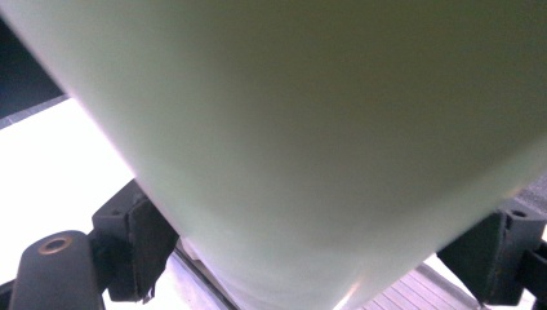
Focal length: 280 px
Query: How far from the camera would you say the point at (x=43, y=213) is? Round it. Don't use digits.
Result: Twenty-seven centimetres
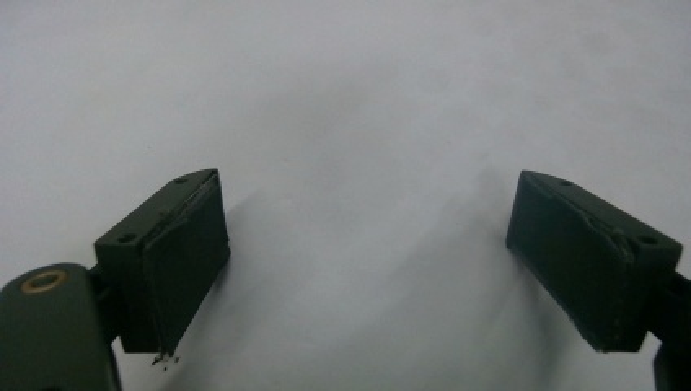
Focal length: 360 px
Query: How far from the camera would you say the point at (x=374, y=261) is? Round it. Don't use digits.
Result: Ten centimetres
